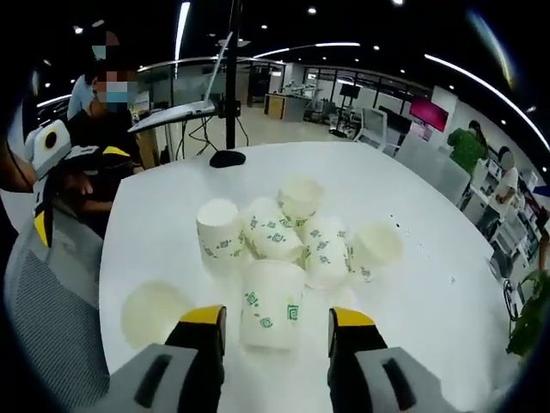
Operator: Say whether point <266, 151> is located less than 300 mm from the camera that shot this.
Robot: no
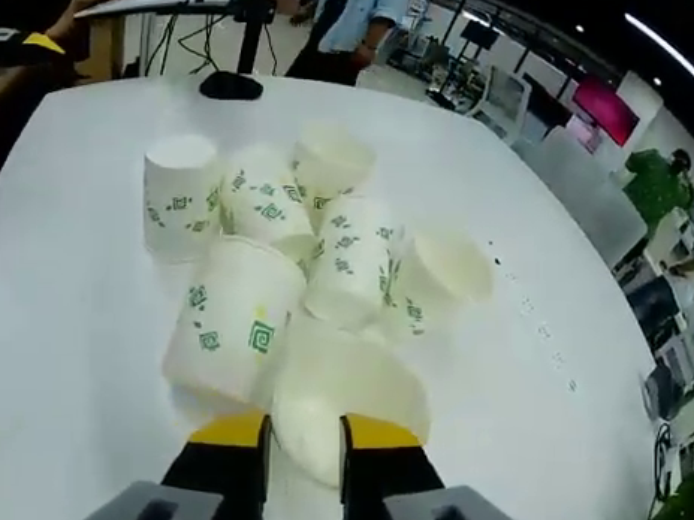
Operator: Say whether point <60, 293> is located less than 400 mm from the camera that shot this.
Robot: yes
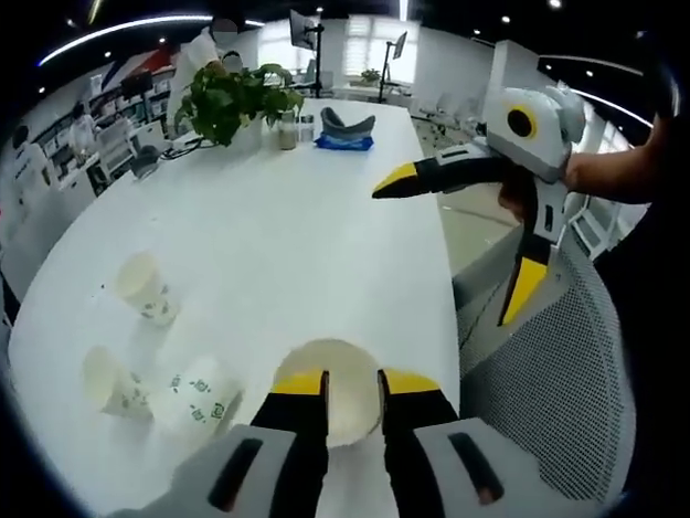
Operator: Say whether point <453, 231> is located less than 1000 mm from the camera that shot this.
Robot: no
